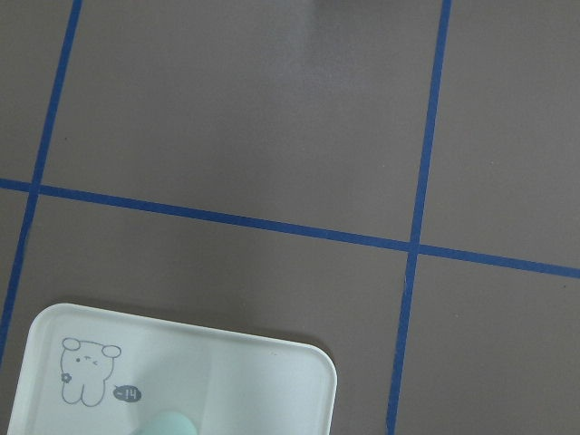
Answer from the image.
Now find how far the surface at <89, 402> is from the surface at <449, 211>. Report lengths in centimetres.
~42.2cm

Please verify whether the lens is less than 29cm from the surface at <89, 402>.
No

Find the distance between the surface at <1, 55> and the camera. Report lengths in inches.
Somewhere near 17.8in.

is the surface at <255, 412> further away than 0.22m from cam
Yes

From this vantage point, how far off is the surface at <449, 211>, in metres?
It's about 0.449m away.

